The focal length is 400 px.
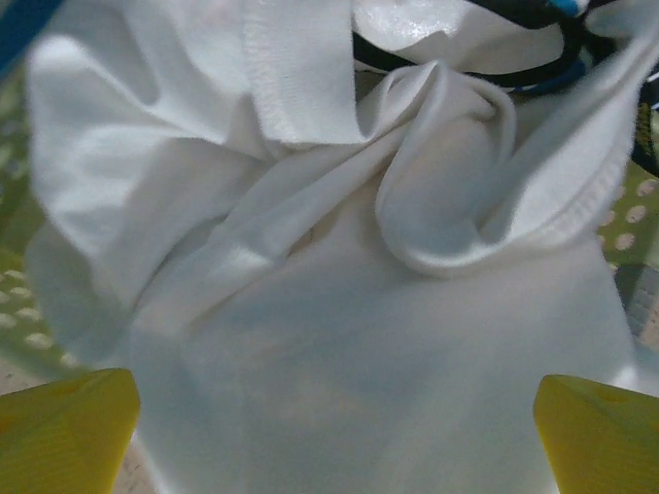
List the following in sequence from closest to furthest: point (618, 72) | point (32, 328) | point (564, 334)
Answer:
point (618, 72), point (564, 334), point (32, 328)

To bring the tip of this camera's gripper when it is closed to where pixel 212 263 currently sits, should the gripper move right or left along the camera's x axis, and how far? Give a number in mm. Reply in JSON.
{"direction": "left", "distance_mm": 40}

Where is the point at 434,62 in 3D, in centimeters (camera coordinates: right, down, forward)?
(3.0, -5.3, 11.4)

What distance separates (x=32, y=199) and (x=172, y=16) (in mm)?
143

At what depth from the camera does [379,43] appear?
116 mm

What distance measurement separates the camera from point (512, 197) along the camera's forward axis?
10.6 centimetres

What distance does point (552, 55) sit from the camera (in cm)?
12.1

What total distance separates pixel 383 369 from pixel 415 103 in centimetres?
7.9

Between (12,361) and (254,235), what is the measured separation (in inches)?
3.67

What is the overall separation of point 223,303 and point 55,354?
65mm

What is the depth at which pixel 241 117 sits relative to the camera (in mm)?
131

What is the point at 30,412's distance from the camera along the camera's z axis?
70 millimetres

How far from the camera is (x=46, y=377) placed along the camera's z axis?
133 millimetres

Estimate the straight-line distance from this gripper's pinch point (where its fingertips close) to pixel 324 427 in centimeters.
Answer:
3.2

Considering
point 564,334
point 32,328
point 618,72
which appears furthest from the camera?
point 32,328

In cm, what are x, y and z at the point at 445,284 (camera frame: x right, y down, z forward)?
(3.6, 1.2, 12.3)

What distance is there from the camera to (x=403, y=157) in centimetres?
12.1

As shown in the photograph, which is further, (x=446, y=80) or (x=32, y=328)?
(x=32, y=328)

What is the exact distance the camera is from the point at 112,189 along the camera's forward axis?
13.9cm

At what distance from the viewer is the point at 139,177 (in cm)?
14.0

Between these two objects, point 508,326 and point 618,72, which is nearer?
point 618,72

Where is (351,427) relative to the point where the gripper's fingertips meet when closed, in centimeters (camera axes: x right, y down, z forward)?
(0.5, 1.8, 2.3)

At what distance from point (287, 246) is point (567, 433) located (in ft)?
0.289

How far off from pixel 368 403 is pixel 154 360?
0.076 m

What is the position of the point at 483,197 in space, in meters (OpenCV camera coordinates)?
(0.044, -0.014, 0.115)

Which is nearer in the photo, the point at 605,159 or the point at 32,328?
the point at 605,159

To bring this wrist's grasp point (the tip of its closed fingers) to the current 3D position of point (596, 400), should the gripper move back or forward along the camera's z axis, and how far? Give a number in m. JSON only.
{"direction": "back", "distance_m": 0.019}
